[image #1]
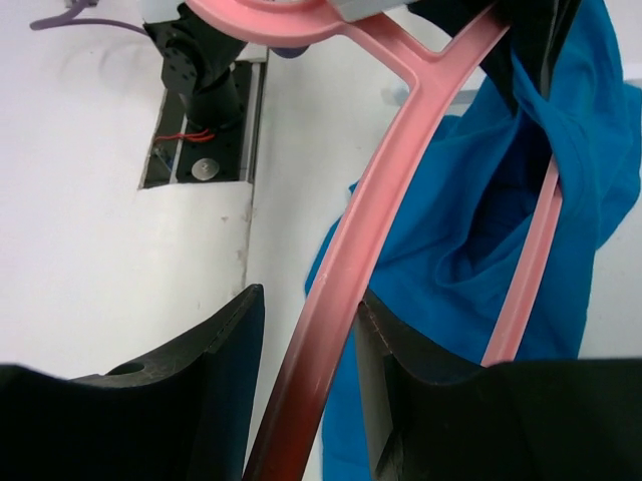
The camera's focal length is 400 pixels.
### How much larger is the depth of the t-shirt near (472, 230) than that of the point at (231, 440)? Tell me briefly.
That's about 9 inches.

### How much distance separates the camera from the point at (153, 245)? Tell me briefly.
About 16 inches.

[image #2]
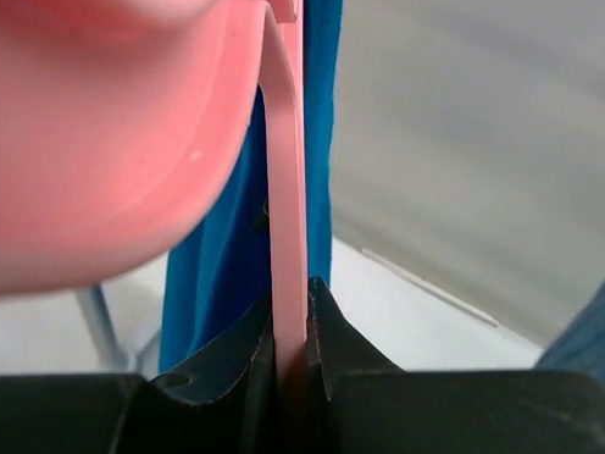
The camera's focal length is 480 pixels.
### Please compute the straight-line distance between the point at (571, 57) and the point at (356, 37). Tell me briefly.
Somewhere around 9 inches.

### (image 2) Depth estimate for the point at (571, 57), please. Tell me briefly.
Looks like 18 inches.

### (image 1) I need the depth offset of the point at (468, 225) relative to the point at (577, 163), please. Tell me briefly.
Just about 5 inches.

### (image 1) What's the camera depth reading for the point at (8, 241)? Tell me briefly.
Looks like 16 inches.

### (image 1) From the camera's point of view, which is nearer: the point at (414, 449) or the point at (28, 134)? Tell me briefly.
Pretty sure it's the point at (414, 449).

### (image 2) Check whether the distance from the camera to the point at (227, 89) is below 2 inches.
no

